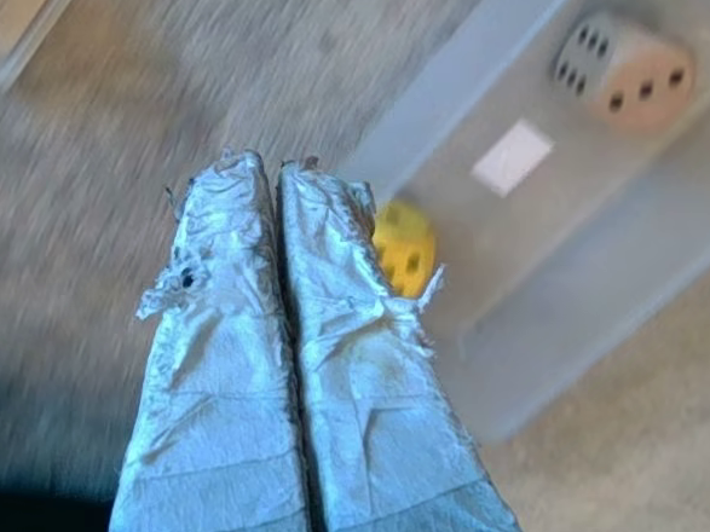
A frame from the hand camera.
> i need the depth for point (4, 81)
40.0 cm.
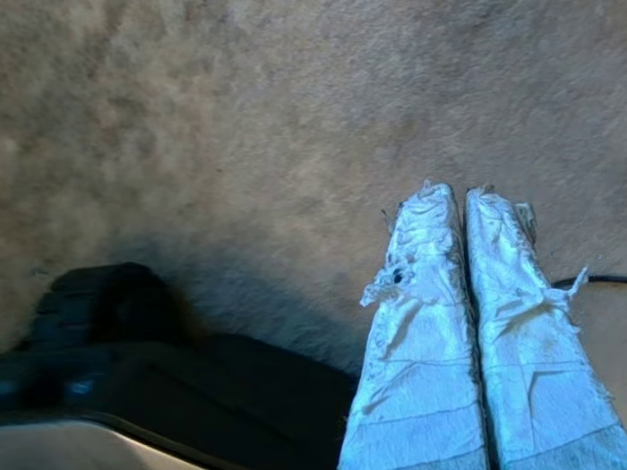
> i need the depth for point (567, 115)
45.3 cm.
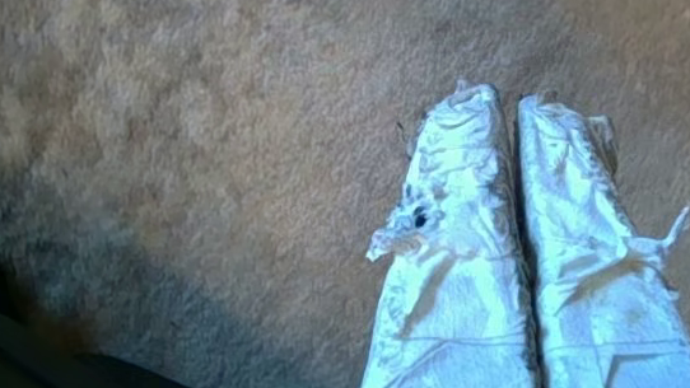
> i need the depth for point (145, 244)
56.5 cm.
